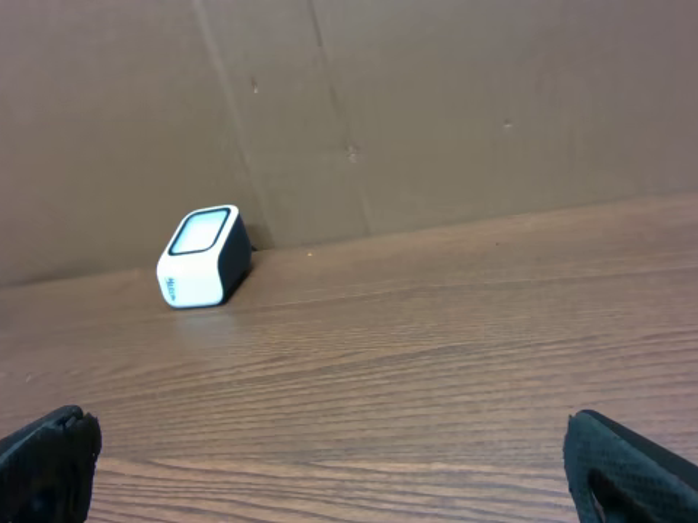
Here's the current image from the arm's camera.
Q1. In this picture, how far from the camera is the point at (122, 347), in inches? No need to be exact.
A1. 21 inches

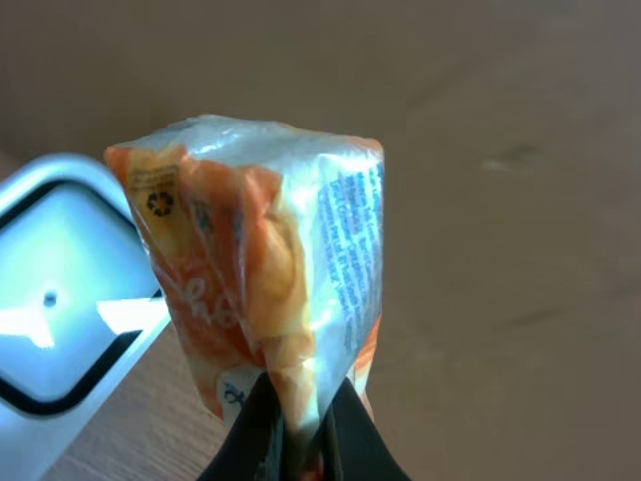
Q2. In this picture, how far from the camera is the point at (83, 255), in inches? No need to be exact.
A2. 7 inches

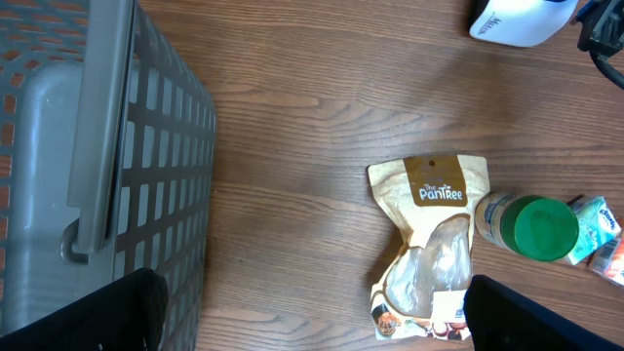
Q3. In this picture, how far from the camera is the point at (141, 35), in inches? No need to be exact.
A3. 7 inches

